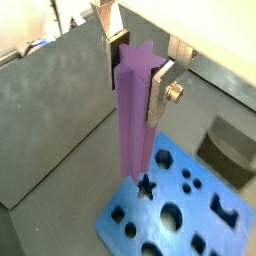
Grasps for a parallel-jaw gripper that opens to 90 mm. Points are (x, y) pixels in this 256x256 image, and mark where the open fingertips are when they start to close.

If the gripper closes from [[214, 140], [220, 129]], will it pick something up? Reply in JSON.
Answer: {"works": false, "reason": "misses"}

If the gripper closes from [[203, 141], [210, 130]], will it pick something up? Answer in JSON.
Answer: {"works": true}

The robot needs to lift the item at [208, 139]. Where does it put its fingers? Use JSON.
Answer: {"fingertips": [[204, 148], [212, 128]]}

